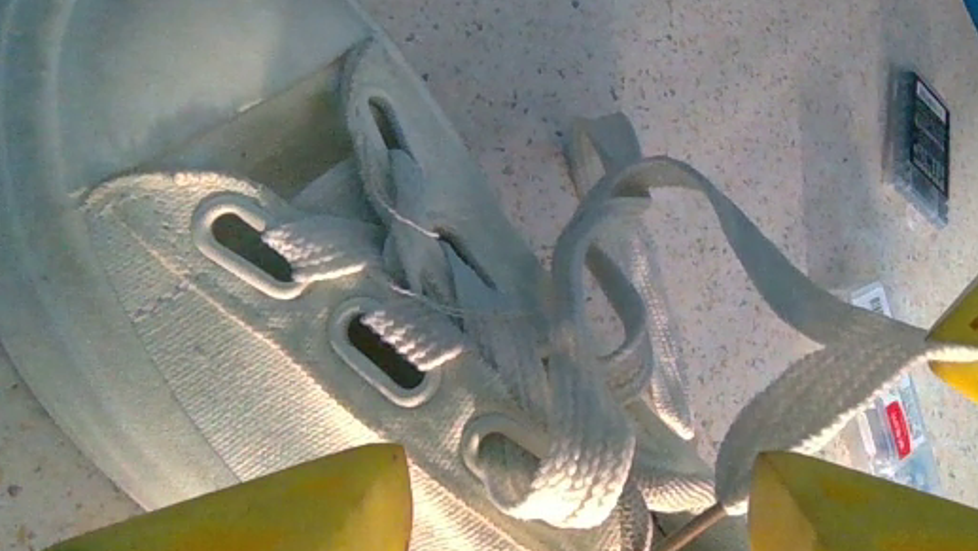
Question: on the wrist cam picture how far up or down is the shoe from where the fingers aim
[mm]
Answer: 5 millimeters up

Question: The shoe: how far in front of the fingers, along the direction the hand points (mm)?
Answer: 46 millimeters

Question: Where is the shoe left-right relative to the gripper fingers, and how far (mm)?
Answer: 60 millimeters to the left

